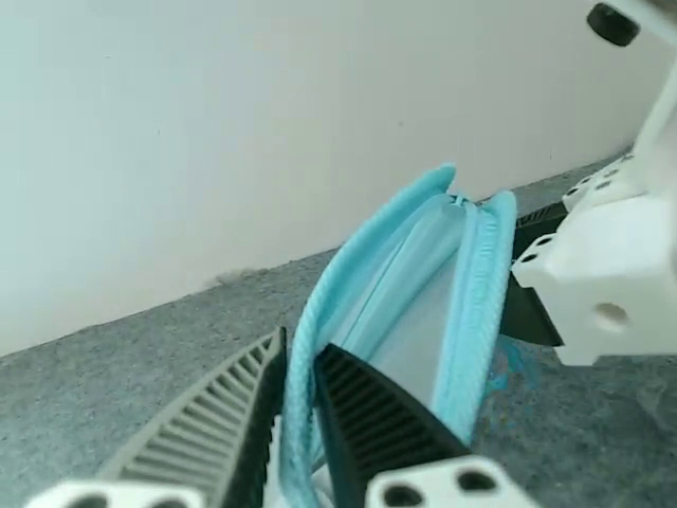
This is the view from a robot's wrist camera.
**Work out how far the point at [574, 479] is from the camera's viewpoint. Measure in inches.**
11.3

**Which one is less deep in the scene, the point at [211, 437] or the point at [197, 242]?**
point at [211, 437]

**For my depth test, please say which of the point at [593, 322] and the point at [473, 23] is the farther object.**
point at [473, 23]

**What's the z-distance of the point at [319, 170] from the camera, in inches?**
20.7

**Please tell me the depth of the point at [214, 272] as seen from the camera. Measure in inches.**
20.7

